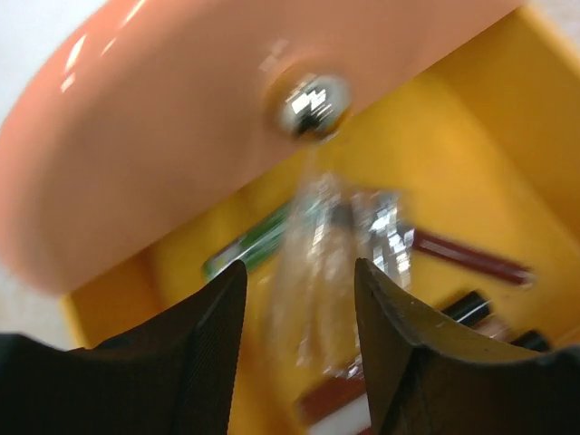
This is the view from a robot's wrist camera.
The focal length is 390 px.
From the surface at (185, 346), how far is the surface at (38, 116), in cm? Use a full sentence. A straight line from the surface at (185, 346) to the surface at (38, 116) would be 5.8 cm long.
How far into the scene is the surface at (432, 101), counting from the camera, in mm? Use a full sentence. The surface at (432, 101) sits 224 mm from the camera.
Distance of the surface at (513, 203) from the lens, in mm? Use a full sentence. Relative to the camera, the surface at (513, 203) sits at a depth of 202 mm.
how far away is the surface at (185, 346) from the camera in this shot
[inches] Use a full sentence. Looking through the camera, the surface at (185, 346) is about 2.8 in away.
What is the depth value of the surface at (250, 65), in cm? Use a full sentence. The depth of the surface at (250, 65) is 9.8 cm.
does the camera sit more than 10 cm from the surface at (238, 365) Yes.
